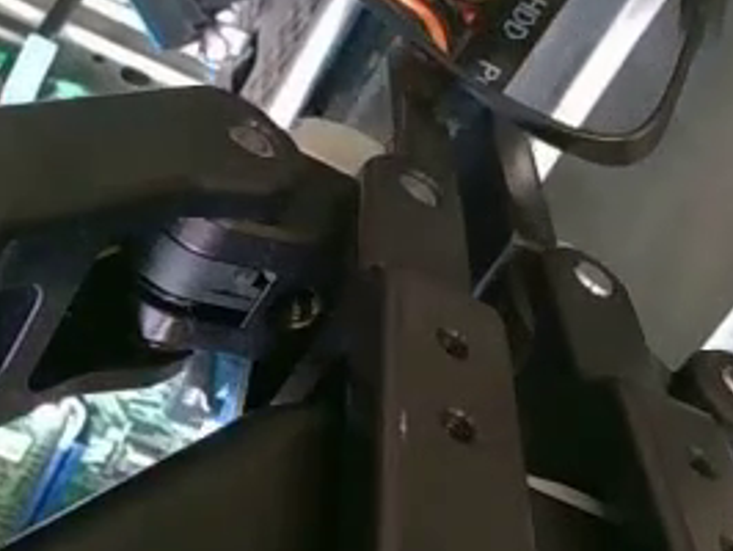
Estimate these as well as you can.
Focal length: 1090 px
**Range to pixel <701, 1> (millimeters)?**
Around 155 mm.

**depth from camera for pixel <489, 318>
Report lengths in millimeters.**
Around 97 mm.

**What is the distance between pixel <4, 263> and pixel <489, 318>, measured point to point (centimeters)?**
Estimated: 4.1 cm.

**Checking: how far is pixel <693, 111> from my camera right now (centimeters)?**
24.3 cm, roughly.

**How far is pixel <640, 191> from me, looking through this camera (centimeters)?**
Depth: 24.9 cm.

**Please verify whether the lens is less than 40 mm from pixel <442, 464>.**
no

